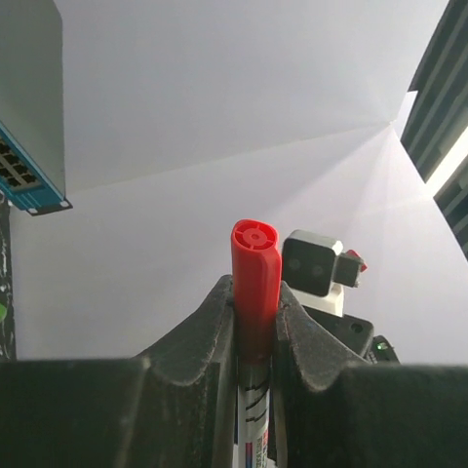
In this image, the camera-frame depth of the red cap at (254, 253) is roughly 0.10 meters.
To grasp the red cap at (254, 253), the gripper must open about 0.01 meters.
